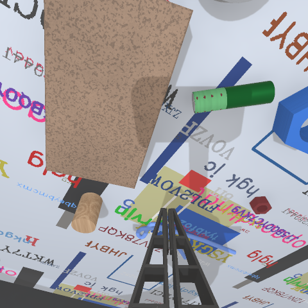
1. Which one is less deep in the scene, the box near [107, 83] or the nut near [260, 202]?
box
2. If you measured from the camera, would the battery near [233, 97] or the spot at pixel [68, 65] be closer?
spot at pixel [68, 65]
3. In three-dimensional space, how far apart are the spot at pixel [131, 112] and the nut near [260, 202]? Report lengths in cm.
15.4
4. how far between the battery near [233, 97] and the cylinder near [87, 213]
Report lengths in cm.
14.9
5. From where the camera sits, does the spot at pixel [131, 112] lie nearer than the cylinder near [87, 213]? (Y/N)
Y
